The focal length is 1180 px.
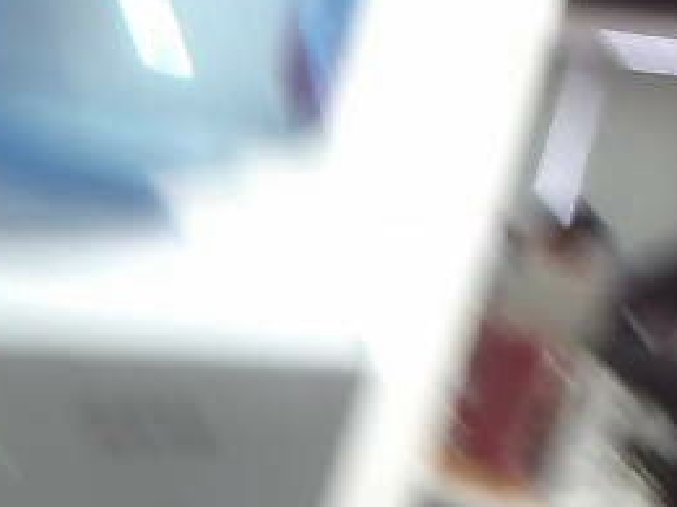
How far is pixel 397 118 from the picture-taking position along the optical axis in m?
0.867

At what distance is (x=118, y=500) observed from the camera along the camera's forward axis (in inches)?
17.98

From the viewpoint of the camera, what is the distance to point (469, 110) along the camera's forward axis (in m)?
0.934

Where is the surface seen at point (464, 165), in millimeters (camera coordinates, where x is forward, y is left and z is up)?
(953, -102, 71)

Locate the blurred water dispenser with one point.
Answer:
(108,453)

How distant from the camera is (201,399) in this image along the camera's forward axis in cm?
47.2

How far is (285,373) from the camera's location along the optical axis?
497 millimetres

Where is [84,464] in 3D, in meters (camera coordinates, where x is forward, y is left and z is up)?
(0.442, 0.095, -0.079)

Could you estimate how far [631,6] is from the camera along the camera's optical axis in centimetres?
400.3

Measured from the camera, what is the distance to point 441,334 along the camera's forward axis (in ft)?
3.324

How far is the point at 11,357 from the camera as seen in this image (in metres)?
0.413
